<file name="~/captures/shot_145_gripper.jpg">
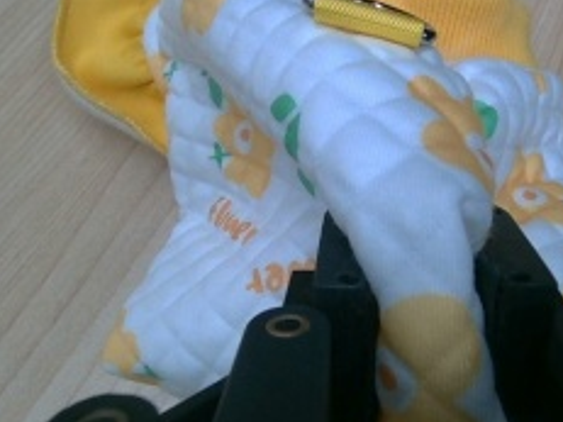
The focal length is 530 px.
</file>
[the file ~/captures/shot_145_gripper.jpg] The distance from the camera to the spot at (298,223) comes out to 10.9 cm.
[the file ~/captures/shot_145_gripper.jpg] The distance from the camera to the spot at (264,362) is 6.5 cm.
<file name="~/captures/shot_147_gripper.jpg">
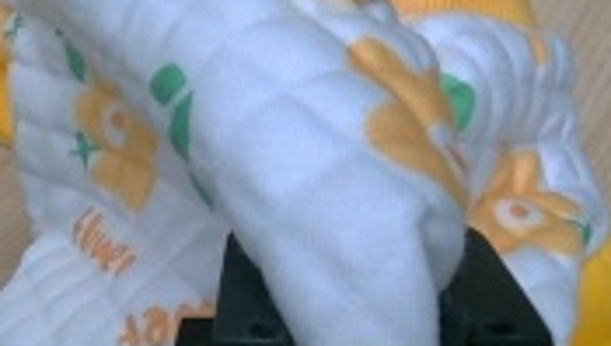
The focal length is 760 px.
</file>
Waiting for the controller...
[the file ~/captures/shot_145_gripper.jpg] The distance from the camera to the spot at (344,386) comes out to 7.6 cm.
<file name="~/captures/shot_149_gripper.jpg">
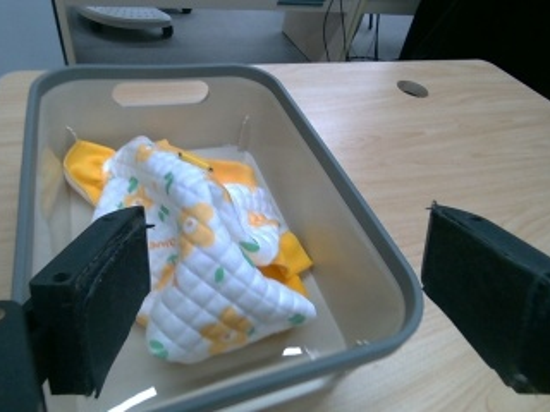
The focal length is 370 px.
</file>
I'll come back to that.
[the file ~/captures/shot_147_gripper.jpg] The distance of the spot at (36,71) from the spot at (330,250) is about 8.6 cm.
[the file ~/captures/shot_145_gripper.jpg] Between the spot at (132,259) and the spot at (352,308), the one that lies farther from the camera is the spot at (132,259).
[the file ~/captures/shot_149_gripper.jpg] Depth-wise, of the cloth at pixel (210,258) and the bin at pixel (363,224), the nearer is the cloth.
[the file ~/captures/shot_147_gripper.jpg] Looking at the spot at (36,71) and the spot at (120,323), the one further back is the spot at (36,71).
